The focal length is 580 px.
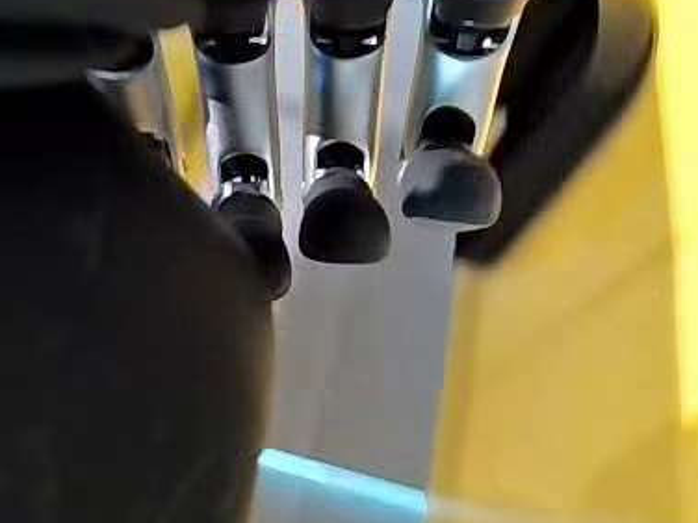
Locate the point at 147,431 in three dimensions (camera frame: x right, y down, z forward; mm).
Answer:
(-22, 18, 61)

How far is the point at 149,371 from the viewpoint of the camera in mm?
63

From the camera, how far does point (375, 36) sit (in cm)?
11.9

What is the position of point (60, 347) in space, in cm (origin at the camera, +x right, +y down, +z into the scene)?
(-2.9, 0.9, 5.7)

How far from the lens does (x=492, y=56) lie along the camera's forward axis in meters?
0.117

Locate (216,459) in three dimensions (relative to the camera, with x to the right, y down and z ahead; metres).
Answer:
(-0.015, 0.023, 0.067)

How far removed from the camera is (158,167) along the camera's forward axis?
0.074 metres

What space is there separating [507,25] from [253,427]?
3.26 inches

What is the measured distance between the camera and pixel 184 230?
0.072 metres

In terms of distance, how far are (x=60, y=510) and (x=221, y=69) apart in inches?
3.65

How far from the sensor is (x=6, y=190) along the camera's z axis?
0.059 m

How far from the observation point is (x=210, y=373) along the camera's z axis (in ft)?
0.227

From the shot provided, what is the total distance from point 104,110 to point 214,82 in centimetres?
5.8

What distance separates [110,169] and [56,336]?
21mm

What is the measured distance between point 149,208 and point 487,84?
0.080 meters

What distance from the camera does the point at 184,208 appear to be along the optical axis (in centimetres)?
7.4

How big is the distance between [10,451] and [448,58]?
0.101 metres

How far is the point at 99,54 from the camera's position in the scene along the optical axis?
5.9 cm
